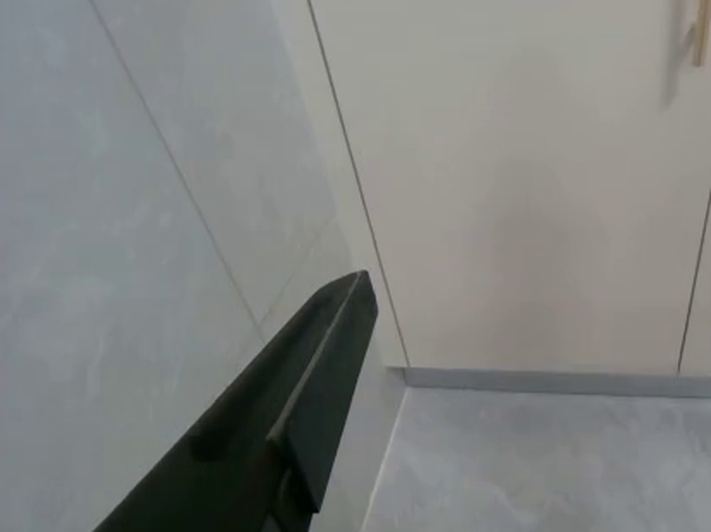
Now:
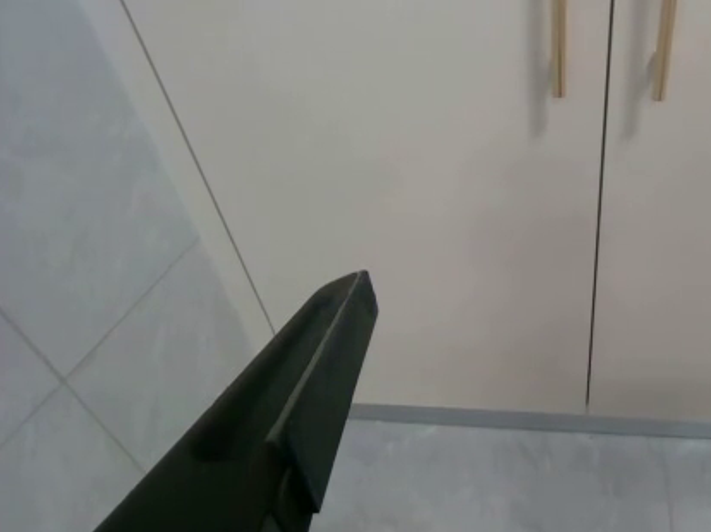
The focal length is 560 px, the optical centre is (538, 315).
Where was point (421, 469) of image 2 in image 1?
[516, 434]
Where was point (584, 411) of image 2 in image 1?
[675, 372]
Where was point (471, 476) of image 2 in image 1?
[564, 439]
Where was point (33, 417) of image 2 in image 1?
[235, 360]
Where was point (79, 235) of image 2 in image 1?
[264, 199]
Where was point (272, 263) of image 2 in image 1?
[402, 232]
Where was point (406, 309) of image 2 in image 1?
[521, 275]
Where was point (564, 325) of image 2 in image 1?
[668, 286]
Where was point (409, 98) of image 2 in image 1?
[555, 72]
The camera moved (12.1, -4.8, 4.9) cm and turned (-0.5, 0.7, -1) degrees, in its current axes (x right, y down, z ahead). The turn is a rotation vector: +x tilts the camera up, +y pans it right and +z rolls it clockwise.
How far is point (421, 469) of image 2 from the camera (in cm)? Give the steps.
Match in image 1: (516, 434)
Lens distortion: small
Corrected for the turn = (516, 434) rotated by (0.5, -0.7, 1) degrees = (507, 429)
Shift in x = 507 - 421 = 86 px
Pixels from centre = 507 - 538 = -31 px
Depth = (focal length × move right - pixels from centre × move ahead) / shift = (560 × 12.1 - (-31) × 4.9) / 86 = (6776 - (-151.9)) / 86 = 6927.9 / 86 = 80.6 cm
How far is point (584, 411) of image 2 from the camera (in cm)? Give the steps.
Match in image 1: (675, 372)
Lens distortion: small
Corrected for the turn = (675, 372) rotated by (0.5, -0.7, 1) degrees = (667, 369)
Shift in x = 667 - 584 = 83 px
Pixels from centre = 667 - 538 = 129 px
Depth = (focal length × move right - pixels from centre × move ahead) / shift = (560 × 12.1 - 129 × 4.9) / 83 = (6776 - 632.1) / 83 = 6143.9 / 83 = 74.0 cm
